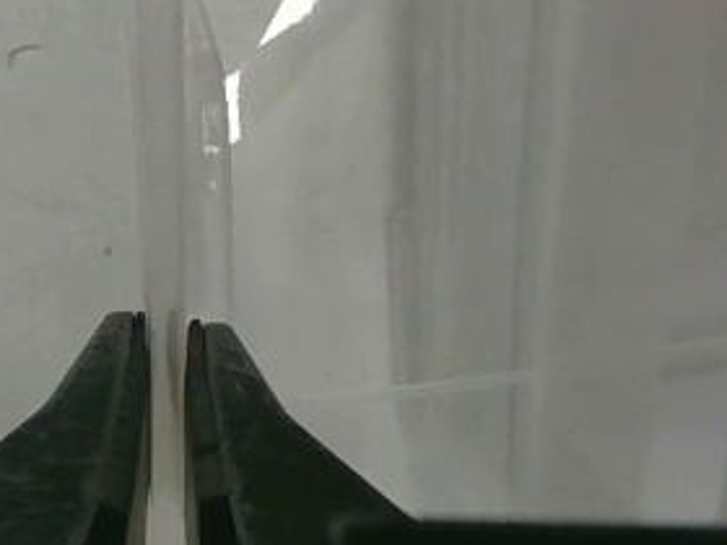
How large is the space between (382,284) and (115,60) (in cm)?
9.4

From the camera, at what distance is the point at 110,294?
0.27m

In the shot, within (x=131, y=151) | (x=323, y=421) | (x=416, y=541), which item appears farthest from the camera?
(x=323, y=421)

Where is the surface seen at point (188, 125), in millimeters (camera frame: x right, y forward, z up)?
(-41, 256, 34)

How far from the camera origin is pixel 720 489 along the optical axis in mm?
375

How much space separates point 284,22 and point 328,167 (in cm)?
4.0

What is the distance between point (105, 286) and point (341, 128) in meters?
0.07

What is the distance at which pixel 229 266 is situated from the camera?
28.0 cm

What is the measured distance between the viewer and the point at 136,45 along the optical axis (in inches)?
9.49

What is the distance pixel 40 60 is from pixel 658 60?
0.478 ft

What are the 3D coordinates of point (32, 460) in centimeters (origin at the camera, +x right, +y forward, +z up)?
(-2.8, 9.3, -1.6)

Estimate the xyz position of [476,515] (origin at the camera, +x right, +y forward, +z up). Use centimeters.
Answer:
(3.2, 35.4, -7.3)

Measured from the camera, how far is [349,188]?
0.28 metres

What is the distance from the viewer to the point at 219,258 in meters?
0.28

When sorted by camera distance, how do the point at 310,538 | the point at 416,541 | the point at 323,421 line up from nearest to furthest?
the point at 416,541 → the point at 310,538 → the point at 323,421

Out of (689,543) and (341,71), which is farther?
(341,71)

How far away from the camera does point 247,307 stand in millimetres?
289

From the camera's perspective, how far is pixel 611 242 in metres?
0.31

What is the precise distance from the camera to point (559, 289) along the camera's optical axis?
312mm

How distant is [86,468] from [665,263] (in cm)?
24.5

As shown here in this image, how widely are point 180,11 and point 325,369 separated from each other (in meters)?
0.11

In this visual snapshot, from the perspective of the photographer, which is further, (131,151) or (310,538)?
(131,151)
